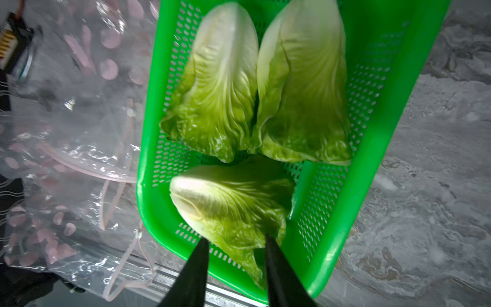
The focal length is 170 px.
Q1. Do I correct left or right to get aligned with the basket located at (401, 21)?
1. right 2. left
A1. 1

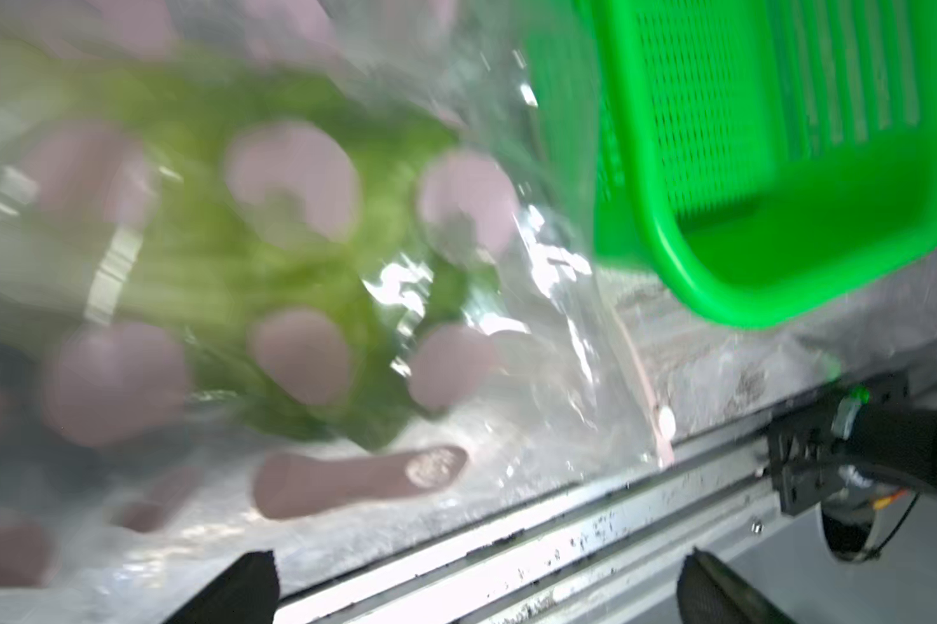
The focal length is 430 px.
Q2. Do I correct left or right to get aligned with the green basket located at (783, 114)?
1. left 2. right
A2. 2

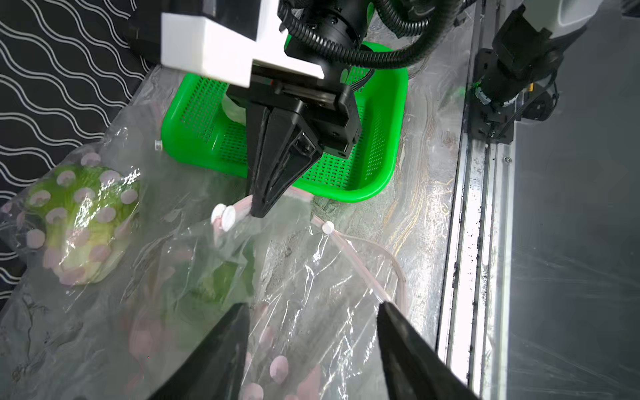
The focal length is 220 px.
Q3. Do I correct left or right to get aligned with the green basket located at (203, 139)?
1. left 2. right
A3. 1

